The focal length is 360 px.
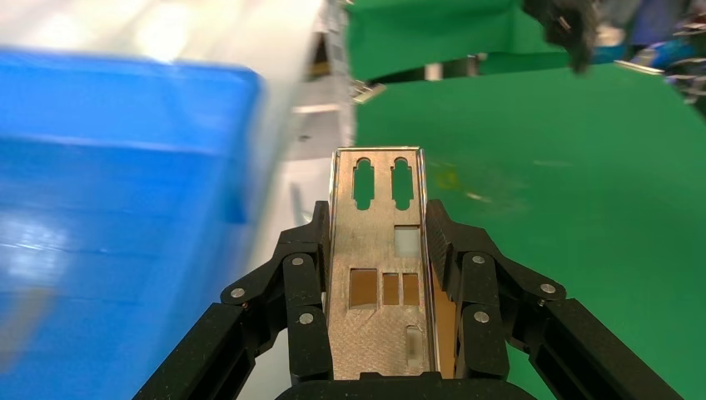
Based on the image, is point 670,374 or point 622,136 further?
point 622,136

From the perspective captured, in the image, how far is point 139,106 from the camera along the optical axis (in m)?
0.240

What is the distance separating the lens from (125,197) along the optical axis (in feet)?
0.803

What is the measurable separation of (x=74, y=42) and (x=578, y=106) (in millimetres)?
788

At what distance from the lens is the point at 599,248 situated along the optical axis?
1.660 ft

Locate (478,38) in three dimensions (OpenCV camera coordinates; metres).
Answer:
(0.404, -0.538, 1.170)

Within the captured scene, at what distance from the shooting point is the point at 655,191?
0.557m

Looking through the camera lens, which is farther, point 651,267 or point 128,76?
point 651,267

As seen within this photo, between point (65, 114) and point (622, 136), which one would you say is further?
point (622, 136)

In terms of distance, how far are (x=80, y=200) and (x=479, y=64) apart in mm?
1237

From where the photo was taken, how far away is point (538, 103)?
70.6 cm

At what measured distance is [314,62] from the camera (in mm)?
357

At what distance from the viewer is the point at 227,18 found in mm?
414

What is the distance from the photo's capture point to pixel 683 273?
1.563 ft

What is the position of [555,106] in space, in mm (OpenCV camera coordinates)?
(391, -190, 697)

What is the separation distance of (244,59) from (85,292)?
10.15 inches

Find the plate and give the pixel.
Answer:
(378,276)

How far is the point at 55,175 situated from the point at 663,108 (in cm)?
90.4
